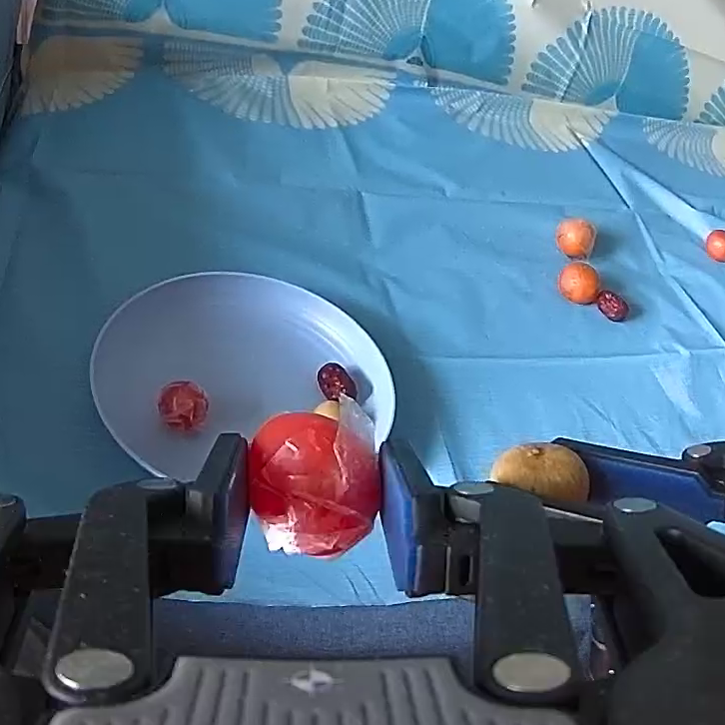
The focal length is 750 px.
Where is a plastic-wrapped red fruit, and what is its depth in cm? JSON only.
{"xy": [316, 484], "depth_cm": 13.4}
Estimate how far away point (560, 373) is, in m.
0.556
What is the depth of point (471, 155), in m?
0.783
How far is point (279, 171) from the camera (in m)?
0.697
